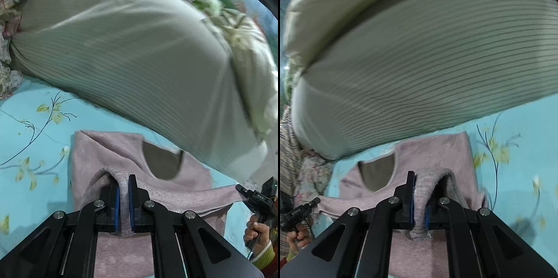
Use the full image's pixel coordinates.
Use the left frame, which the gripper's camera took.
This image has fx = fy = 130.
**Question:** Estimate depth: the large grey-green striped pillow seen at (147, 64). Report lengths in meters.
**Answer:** 0.277 meters

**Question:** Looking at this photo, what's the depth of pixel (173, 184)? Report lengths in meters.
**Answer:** 0.318 meters

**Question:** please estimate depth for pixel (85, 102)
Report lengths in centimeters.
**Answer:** 29.1 centimeters

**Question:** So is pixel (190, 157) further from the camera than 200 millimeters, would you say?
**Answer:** Yes

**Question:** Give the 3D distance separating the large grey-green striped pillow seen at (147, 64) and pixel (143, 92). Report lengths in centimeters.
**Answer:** 7.4 centimeters

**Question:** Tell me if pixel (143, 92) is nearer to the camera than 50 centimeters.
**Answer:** Yes

